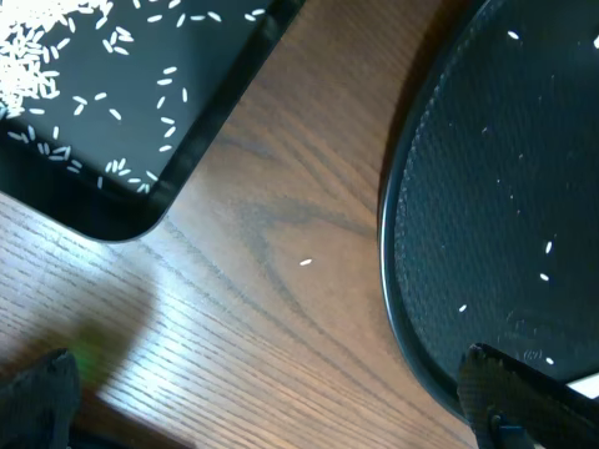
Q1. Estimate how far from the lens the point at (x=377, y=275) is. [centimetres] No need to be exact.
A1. 26 cm.

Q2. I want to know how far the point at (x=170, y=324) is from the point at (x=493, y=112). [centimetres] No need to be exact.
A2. Around 22 cm, point to point.

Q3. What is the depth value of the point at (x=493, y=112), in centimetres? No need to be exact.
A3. Maybe 24 cm.

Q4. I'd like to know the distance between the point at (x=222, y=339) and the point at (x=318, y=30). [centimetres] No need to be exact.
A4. Around 18 cm.

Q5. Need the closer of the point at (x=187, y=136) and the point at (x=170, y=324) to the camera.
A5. The point at (x=187, y=136), it seems.

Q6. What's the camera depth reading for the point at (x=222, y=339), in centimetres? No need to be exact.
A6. The depth is 25 cm.

